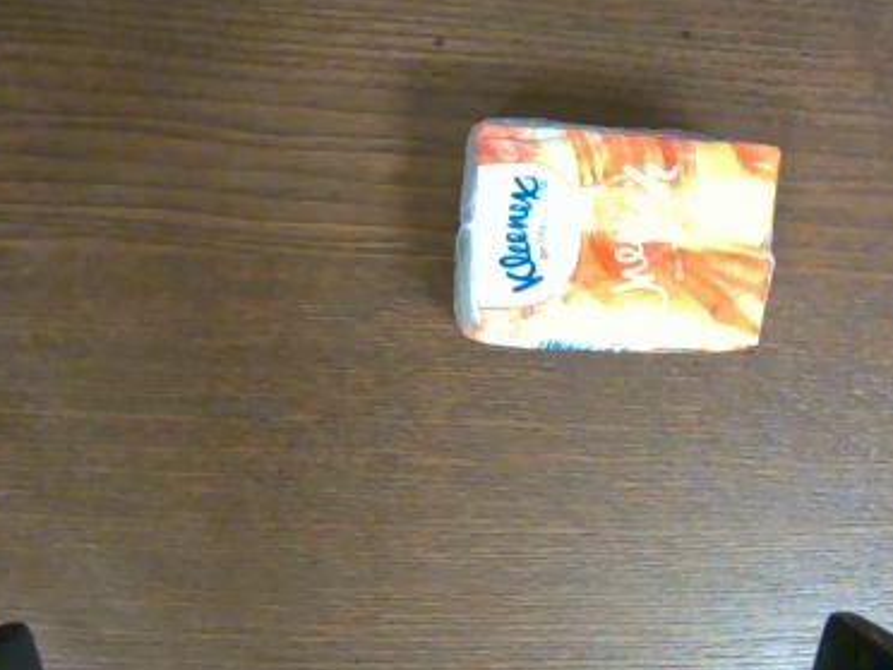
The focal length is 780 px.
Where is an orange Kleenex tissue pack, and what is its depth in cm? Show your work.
Location: (615, 234)
Edge pixels: (462, 229), (768, 251)
Apparent size = √((768 − 462)² + (251 − 229)²) = 307 px
Real size ≈ 7.6 cm
Depth = focal length × real size / apparent size = 780 × 7.6 / 307 = 19.3 cm
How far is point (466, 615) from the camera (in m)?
0.220
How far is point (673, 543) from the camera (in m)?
0.222
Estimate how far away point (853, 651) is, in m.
0.088
